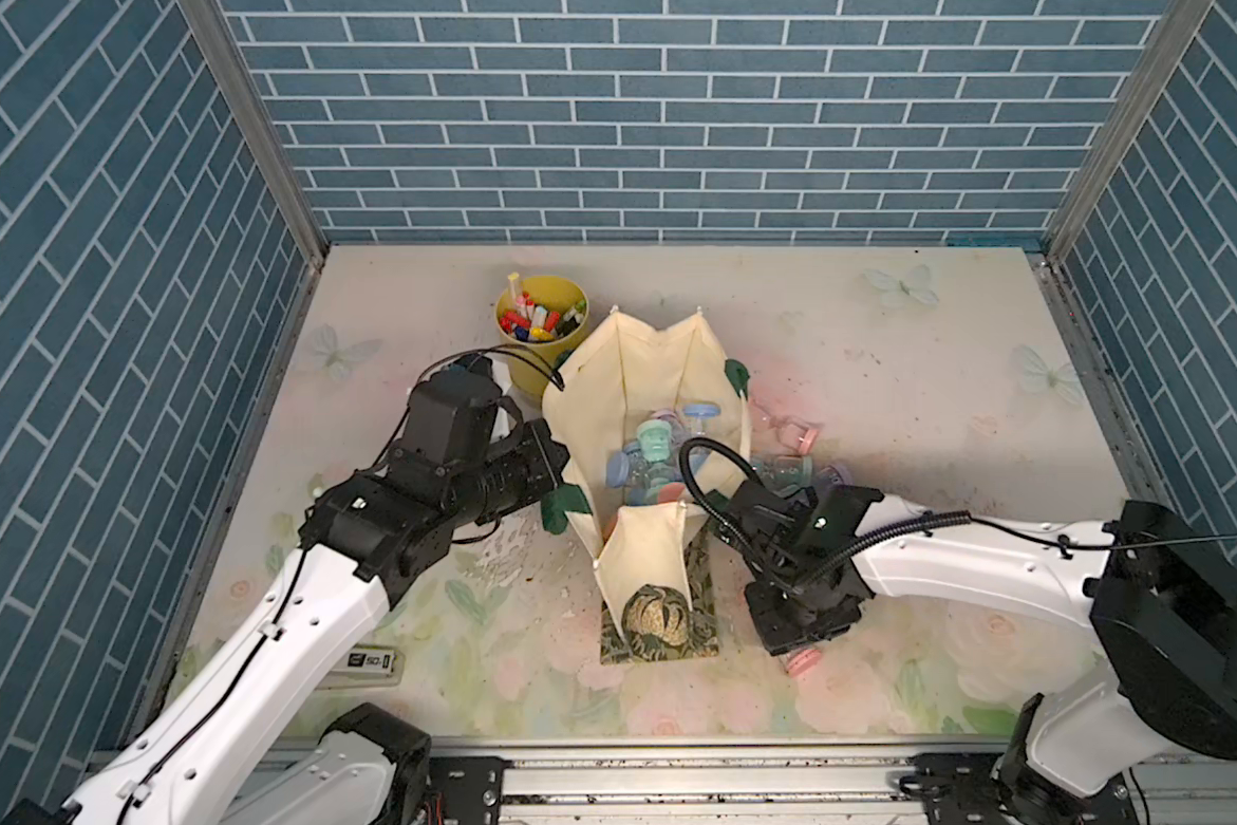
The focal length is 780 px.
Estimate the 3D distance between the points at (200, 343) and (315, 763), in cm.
56.1
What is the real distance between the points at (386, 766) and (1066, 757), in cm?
54.1
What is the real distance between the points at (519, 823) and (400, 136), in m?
0.860
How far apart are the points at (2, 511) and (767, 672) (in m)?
0.732
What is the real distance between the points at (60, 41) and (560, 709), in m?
0.821
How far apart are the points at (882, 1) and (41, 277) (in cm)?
94.1
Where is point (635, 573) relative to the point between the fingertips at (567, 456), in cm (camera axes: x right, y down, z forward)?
6.8, 11.4, -0.8
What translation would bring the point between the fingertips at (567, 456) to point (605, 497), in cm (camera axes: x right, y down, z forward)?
2.9, 7.3, 14.1
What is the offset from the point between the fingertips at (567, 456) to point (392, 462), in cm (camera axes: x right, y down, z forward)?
-10.8, -3.2, -19.9
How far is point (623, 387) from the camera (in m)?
0.973
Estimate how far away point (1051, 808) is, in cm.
65.0
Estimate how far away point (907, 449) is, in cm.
101.3
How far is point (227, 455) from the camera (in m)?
1.037
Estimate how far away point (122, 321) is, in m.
0.820
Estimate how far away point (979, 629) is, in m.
0.865
